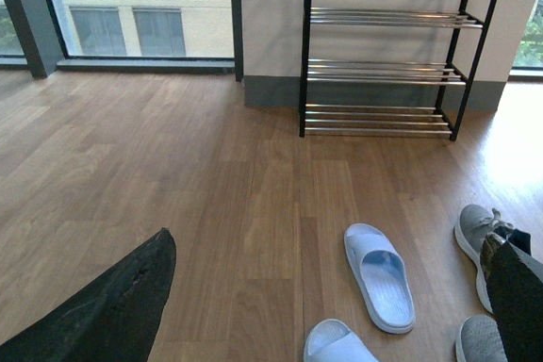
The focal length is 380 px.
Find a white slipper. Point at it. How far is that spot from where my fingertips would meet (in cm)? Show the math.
Where the fingertips would meet: at (324, 242), depth ≈ 10.2 cm
White slipper: at (378, 267), depth ≈ 73.0 cm
Ahead = object depth - fingertip depth = 73.0 - 10.2 = 62.8 cm
Right of the fingertips ≈ 16.1 cm
Down from the fingertips ≈ 18.0 cm
Distance = sqrt(ahead^2 + right^2 + down^2) = sqrt(62.8^2 + 16.1^2 + 18.0^2) = 67.3 cm
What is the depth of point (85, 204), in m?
0.894
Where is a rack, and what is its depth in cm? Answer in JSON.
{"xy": [320, 120], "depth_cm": 130.1}
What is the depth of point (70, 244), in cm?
77.8
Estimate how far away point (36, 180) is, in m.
0.978
